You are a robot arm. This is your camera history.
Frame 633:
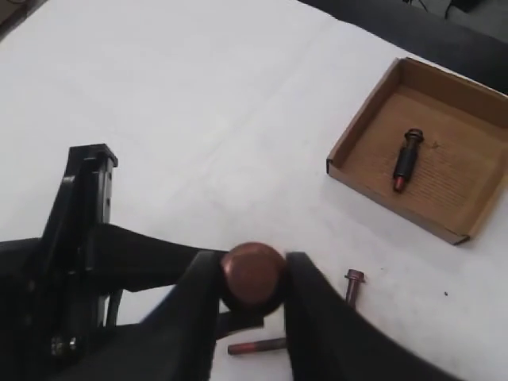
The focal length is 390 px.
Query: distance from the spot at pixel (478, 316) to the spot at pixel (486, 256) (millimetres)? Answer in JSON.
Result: {"estimate_mm": 58}
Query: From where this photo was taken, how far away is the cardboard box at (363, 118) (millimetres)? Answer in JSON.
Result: {"estimate_mm": 432}
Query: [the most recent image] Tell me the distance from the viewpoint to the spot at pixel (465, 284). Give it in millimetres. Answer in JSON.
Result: {"estimate_mm": 378}
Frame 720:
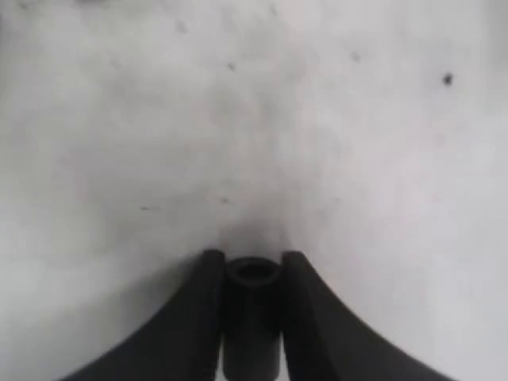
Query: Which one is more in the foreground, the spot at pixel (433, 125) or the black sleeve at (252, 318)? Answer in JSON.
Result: {"estimate": "black sleeve at (252, 318)"}
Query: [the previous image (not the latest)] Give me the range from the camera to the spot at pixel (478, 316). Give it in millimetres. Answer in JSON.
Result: {"estimate_mm": 366}
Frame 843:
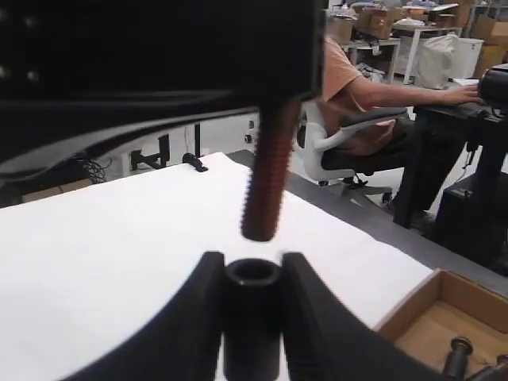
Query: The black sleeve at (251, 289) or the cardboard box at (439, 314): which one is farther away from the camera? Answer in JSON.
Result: {"estimate": "cardboard box"}
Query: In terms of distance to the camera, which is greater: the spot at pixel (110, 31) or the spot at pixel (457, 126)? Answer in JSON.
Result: {"estimate": "spot at pixel (457, 126)"}
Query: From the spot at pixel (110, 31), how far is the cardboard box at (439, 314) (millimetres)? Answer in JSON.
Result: {"estimate_mm": 487}
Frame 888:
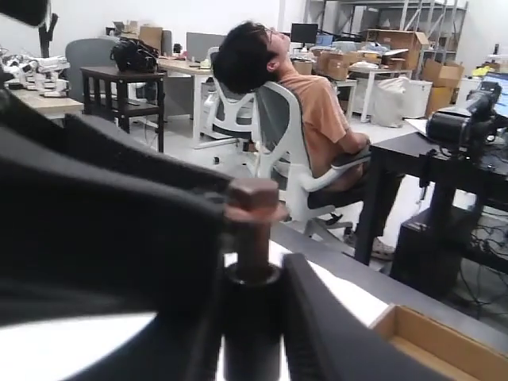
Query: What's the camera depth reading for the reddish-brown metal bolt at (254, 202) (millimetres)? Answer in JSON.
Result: {"estimate_mm": 110}
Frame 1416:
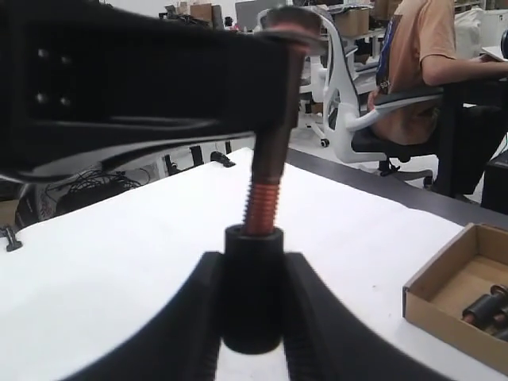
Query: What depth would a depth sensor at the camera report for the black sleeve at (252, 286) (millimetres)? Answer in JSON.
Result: {"estimate_mm": 108}
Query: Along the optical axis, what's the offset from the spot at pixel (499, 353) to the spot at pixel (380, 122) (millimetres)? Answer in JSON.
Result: {"estimate_mm": 1255}
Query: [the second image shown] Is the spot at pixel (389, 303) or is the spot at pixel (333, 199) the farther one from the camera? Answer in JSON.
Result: {"estimate": "spot at pixel (389, 303)"}
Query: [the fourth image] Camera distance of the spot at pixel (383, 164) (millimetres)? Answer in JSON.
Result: {"estimate_mm": 1380}
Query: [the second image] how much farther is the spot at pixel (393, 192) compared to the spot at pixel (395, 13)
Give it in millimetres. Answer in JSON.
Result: {"estimate_mm": 22}
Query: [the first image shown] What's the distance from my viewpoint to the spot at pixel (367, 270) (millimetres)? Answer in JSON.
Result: {"estimate_mm": 396}
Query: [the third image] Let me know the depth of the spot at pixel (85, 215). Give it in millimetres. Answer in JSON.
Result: {"estimate_mm": 620}
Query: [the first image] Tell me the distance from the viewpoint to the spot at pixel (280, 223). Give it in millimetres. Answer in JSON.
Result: {"estimate_mm": 427}
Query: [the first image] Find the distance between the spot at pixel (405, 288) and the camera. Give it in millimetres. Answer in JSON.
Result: {"estimate_mm": 384}
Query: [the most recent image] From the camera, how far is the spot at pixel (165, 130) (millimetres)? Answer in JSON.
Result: {"estimate_mm": 104}
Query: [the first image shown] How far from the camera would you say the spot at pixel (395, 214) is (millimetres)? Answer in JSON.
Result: {"estimate_mm": 413}
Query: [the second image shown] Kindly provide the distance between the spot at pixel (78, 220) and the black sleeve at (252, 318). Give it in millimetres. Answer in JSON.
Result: {"estimate_mm": 52}
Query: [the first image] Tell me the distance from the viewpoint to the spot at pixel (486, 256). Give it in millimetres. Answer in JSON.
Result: {"estimate_mm": 385}
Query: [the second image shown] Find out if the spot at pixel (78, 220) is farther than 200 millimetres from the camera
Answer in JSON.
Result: {"estimate": false}
